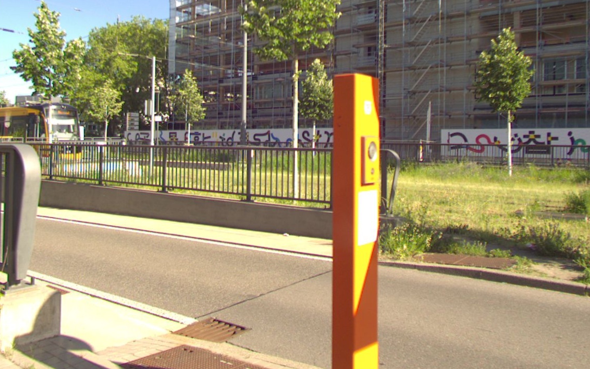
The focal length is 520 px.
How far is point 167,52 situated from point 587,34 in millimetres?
51270

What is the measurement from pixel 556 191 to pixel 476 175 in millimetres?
5710

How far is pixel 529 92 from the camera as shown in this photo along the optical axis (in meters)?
23.1

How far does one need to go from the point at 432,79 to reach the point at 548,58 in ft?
29.8

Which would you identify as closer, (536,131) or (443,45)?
(536,131)

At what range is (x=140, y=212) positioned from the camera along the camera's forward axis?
11352 mm

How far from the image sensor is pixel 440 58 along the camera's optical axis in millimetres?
45250

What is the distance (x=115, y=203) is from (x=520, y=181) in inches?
612

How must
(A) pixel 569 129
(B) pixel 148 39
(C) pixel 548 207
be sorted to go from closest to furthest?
(C) pixel 548 207 → (A) pixel 569 129 → (B) pixel 148 39

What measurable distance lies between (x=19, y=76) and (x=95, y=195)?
6.07 metres

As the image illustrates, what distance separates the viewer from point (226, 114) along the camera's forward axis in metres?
60.3

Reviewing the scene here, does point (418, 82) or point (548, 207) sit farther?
point (418, 82)

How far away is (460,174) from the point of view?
75.4 ft

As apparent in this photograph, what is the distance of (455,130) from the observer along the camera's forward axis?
4482 centimetres

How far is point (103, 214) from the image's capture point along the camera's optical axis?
12.0 meters

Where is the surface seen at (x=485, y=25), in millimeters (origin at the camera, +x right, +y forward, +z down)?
(16146, 44985, -13220)

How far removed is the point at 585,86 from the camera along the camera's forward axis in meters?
40.3

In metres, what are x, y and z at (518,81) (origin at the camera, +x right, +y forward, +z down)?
(9.16, 22.09, -4.18)

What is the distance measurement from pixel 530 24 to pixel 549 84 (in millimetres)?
9190

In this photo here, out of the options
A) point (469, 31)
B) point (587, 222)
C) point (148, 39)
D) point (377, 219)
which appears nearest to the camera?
point (377, 219)

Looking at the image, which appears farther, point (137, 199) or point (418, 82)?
point (418, 82)

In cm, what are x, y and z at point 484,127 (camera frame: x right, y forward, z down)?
(1515, 4327, -459)

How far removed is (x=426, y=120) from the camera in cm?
4629
